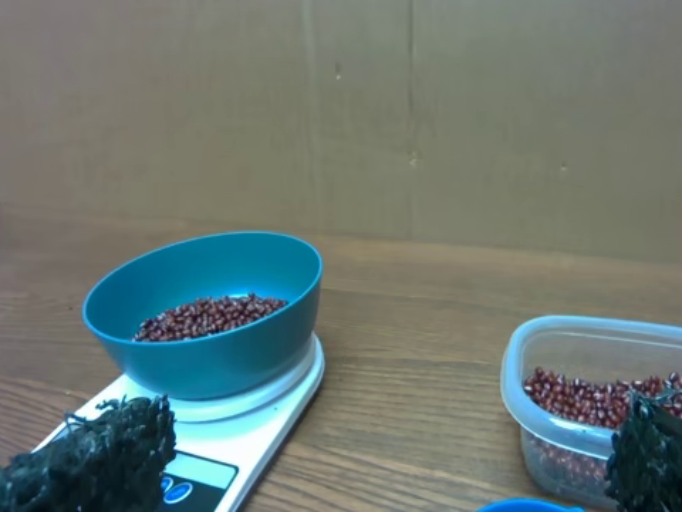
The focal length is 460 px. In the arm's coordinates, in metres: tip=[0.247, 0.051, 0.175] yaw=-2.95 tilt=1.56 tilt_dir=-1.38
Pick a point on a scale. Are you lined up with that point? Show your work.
Scale: pixel (269, 407)
Spot straight below the gripper: below the image
Offset right in the image: about -0.096 m
Offset up in the image: about 0.178 m
Image right, in the arm's axes = (cos(yaw), sin(yaw)) = (cos(-2.95), sin(-2.95)) = (-0.982, -0.190)
Image up, in the arm's axes = (-sin(yaw), cos(yaw)) = (0.190, -0.982)
Move = offset right * image right + offset up * image up = -0.096 * (-0.982, -0.190) + 0.178 * (0.190, -0.982) = (0.128, -0.157) m
Goal = tip + move = (0.247, 0.051) + (0.128, -0.157) = (0.375, -0.106) m
Length of the move = sqrt(0.128^2 + (-0.157)^2) = 0.203 m
Lined up (within 0.02 m)? 0.203 >= 0.02, so no
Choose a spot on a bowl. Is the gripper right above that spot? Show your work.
Bowl: pixel (206, 356)
Spot straight below the gripper: below the image
Offset right in the image: about -0.118 m
Offset up in the image: about 0.152 m
Image right, in the arm's axes = (cos(yaw), sin(yaw)) = (cos(-2.95), sin(-2.95)) = (-0.982, -0.190)
Image up, in the arm's axes = (-sin(yaw), cos(yaw)) = (0.190, -0.982)
Move = offset right * image right + offset up * image up = -0.118 * (-0.982, -0.190) + 0.152 * (0.190, -0.982) = (0.145, -0.127) m
Goal = tip + move = (0.247, 0.051) + (0.145, -0.127) = (0.392, -0.076) m
Length of the move = sqrt(0.145^2 + (-0.127)^2) = 0.193 m
Lined up (within 0.02 m)? 0.193 >= 0.02, so no
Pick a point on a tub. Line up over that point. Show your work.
Tub: pixel (659, 342)
Spot straight below the gripper: below the image
Offset right in the image: about 0.176 m
Offset up in the image: about 0.190 m
Image right, in the arm's axes = (cos(yaw), sin(yaw)) = (cos(-2.95), sin(-2.95)) = (-0.982, -0.190)
Image up, in the arm's axes = (-sin(yaw), cos(yaw)) = (0.190, -0.982)
Move = offset right * image right + offset up * image up = 0.176 * (-0.982, -0.190) + 0.190 * (0.190, -0.982) = (-0.137, -0.220) m
Goal = tip + move = (0.247, 0.051) + (-0.137, -0.220) = (0.110, -0.169) m
Length of the move = sqrt((-0.137)^2 + (-0.220)^2) = 0.259 m
Lined up before moving (within 0.02 m)? 0.259 >= 0.02, so no
